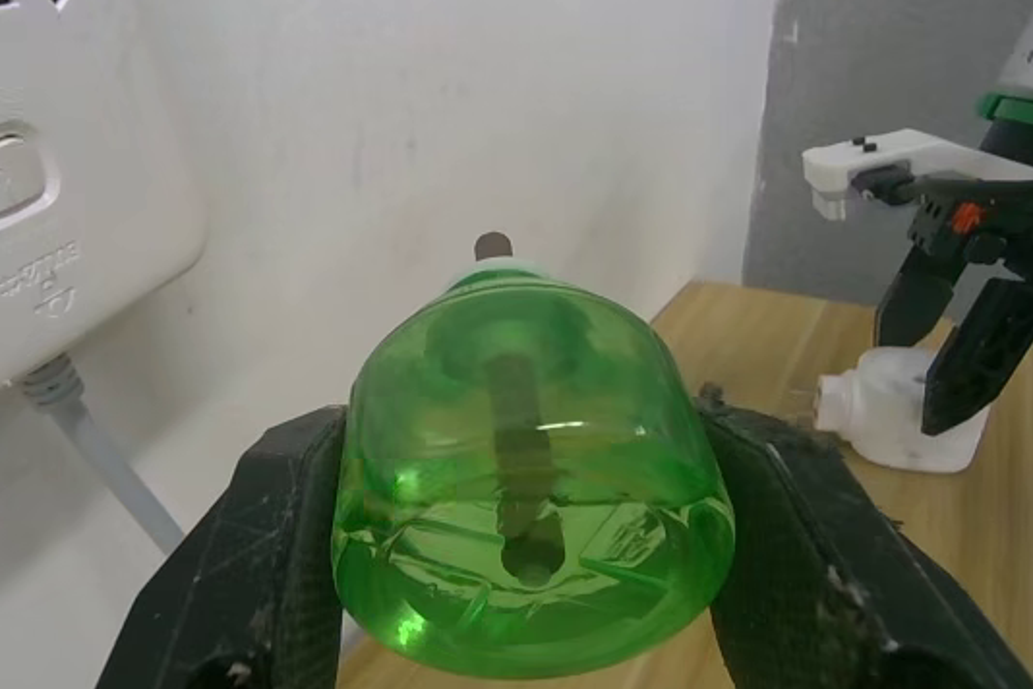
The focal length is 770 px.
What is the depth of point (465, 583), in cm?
7.7
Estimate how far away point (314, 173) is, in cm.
24.4
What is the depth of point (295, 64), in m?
0.226
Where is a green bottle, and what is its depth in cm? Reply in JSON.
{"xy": [536, 529], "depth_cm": 7.4}
